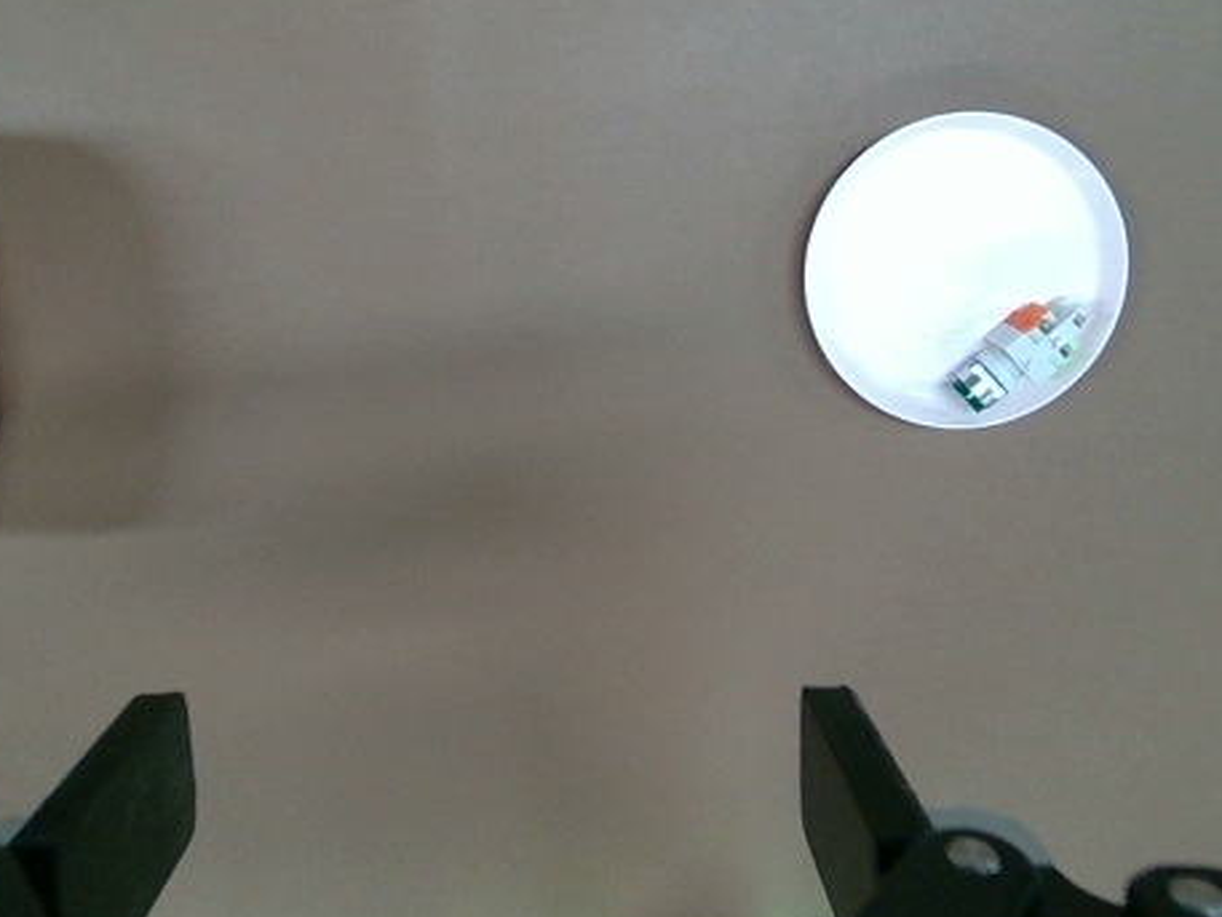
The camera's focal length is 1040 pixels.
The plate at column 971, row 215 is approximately 7.2 inches in width.
